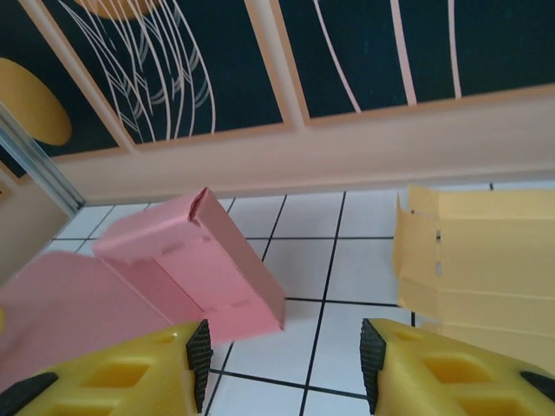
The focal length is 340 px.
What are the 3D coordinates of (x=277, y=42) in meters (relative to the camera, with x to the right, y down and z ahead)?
(0.000, -0.223, 0.450)

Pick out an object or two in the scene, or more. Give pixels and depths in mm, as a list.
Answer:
- flat yellow cardboard sheet (486, 260): 375 mm

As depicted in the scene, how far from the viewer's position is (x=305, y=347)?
0.37m

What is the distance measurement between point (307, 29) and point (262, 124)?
0.520 feet

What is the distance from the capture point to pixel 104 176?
745mm

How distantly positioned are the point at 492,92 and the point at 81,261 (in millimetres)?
487

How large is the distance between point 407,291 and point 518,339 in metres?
0.10

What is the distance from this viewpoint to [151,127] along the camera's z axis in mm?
612

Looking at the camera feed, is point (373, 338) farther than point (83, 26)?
No

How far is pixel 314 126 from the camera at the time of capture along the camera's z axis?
521mm

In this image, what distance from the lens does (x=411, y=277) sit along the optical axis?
0.38 m

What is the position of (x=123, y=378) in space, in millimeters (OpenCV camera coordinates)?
(-33, 35, 72)

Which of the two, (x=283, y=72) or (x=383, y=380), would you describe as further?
(x=283, y=72)

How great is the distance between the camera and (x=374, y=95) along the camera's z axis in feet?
1.52

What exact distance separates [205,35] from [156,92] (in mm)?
140

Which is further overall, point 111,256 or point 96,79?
point 96,79

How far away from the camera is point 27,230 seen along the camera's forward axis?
733 mm

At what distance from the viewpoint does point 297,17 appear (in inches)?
16.58
